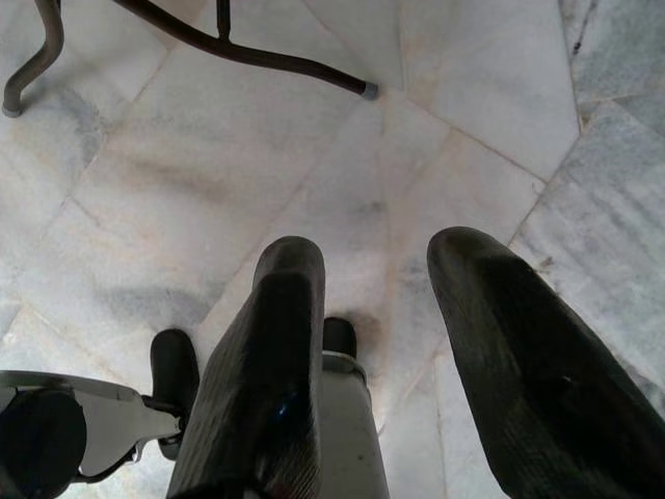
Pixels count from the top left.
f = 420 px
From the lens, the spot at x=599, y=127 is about 65 cm away.
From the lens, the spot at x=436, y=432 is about 63 cm away.
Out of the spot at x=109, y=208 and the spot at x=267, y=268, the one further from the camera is the spot at x=109, y=208.
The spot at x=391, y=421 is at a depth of 64 cm.
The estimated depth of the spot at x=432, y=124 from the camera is 66 cm.
